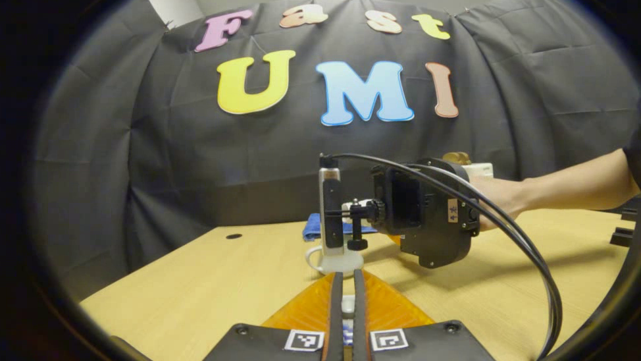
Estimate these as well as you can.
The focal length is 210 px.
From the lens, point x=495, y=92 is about 0.714 m away.
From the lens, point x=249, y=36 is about 0.766 m away.
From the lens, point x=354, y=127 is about 0.765 m away.
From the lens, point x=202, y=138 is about 0.762 m away.
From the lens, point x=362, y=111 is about 0.762 m away.
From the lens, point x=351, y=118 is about 0.762 m away.
